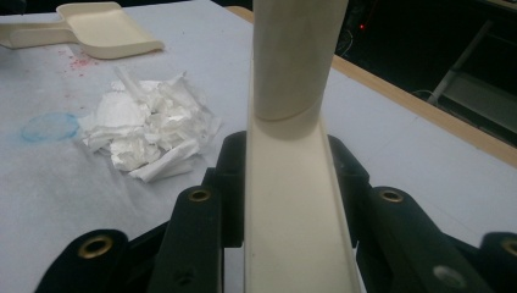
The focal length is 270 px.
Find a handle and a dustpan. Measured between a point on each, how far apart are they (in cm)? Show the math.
Handle: at (20, 34), depth ~ 33.5 cm
Dustpan: at (95, 26), depth ~ 42.0 cm
Offset in the image plane ~ 6.6 cm
Depth offset = 42.0 - 33.5 = 8.5 cm
Total distance = sqrt(offset in the image plane**2 + depth offset**2) = sqrt(6.6**2 + 8.5**2) = 10.8 cm
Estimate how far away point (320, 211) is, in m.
0.074
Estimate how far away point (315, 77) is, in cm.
8.1
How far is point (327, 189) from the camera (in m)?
0.079
